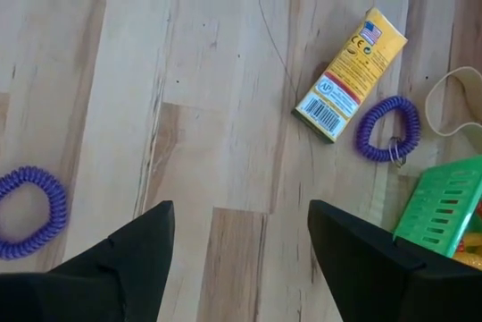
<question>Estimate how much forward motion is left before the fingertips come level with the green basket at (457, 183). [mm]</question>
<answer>Still 75 mm.</answer>
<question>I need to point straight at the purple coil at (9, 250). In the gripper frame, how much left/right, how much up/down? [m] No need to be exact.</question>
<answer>Go 0.13 m left and 0.05 m down.</answer>
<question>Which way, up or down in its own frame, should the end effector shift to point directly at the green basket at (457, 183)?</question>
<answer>Shift down.</answer>
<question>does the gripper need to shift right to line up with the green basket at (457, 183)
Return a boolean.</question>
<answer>true</answer>
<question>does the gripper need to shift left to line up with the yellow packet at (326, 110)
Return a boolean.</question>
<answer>false</answer>
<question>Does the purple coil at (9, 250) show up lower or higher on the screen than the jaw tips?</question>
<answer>In the photo, the purple coil at (9, 250) appears lower than the jaw tips.</answer>
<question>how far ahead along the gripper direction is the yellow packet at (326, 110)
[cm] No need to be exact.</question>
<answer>Estimated 10 cm.</answer>
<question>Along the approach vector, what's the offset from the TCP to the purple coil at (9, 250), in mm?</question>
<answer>39 mm from the fingertips.</answer>
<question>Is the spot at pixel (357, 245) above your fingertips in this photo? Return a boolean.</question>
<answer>False.</answer>
